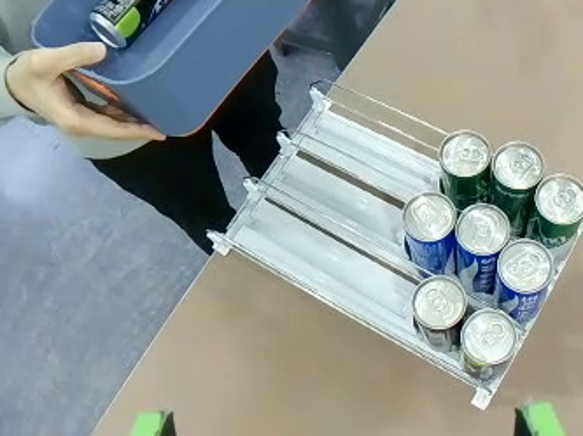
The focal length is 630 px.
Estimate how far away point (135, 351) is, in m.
1.700
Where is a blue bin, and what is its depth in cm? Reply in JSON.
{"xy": [167, 74], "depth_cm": 49.9}
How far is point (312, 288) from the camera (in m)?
0.728
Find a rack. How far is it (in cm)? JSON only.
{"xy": [319, 219], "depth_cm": 75.8}
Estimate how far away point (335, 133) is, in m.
0.798
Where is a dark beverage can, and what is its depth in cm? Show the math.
Pixel: (440, 302)
Edge pixels: (411, 305), (462, 318)
Size in pixels = √((462 − 411)² + (318 − 305)²) = 53 px
Real size ≈ 4.9 cm
Distance from the camera = focal length × real size ÷ size in pixels = 630 × 4.9 ÷ 53 = 58.2 cm
